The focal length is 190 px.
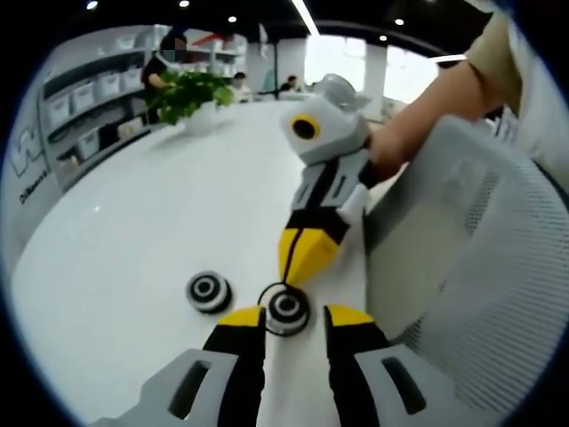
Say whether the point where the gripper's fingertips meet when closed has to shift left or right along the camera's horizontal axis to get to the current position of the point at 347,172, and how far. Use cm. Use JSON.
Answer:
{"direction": "right", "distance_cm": 4.4}

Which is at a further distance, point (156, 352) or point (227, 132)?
point (227, 132)

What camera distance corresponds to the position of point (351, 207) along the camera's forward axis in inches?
5.38

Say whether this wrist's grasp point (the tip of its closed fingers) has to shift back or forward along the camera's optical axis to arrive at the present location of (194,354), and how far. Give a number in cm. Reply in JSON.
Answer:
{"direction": "back", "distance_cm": 6.0}

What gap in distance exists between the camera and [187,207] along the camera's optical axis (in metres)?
0.276

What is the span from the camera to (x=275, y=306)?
0.475 feet

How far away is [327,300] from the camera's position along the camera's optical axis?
169 millimetres

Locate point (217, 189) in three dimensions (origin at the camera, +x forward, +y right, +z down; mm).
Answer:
(316, -132, -53)

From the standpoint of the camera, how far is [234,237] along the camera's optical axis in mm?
230

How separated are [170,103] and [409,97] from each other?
5.134 metres

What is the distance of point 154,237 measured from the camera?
22.3cm

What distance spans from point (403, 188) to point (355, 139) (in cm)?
11.2

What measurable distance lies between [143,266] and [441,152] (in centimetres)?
38.6

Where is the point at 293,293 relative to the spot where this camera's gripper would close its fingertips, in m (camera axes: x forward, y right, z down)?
(0.038, -0.002, 0.005)

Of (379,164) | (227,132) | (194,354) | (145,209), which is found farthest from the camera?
(227,132)

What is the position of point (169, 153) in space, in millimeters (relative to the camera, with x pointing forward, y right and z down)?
(498, -398, -214)

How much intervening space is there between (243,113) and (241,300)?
107.8 centimetres

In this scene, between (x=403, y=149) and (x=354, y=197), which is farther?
(x=403, y=149)

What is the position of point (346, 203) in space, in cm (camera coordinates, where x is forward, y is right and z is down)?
(13.7, 4.1, -1.2)

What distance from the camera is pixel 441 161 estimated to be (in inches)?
6.13

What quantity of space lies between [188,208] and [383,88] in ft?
16.589

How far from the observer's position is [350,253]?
211 mm

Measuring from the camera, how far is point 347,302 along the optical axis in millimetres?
166

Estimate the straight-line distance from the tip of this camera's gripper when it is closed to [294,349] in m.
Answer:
0.054

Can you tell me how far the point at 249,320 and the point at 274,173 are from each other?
30.1 centimetres

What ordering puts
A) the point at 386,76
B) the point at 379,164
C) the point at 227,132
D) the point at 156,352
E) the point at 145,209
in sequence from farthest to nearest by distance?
1. the point at 386,76
2. the point at 227,132
3. the point at 145,209
4. the point at 379,164
5. the point at 156,352

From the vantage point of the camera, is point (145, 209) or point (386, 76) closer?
point (145, 209)
